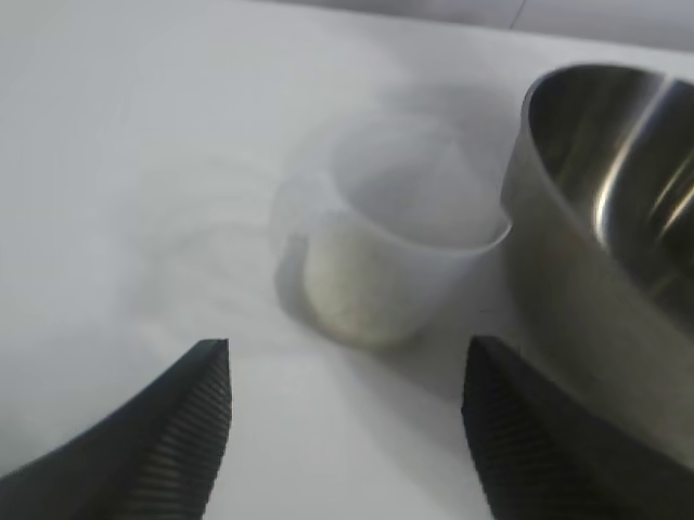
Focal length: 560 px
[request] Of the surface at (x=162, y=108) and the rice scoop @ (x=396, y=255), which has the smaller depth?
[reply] the rice scoop @ (x=396, y=255)
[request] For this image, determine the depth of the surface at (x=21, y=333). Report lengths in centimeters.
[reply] 20.9cm
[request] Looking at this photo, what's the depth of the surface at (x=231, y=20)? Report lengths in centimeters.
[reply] 40.8cm
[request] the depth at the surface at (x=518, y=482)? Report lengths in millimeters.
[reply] 93mm
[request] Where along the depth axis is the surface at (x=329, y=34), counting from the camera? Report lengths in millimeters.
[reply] 431mm
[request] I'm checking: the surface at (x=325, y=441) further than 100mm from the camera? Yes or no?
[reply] yes
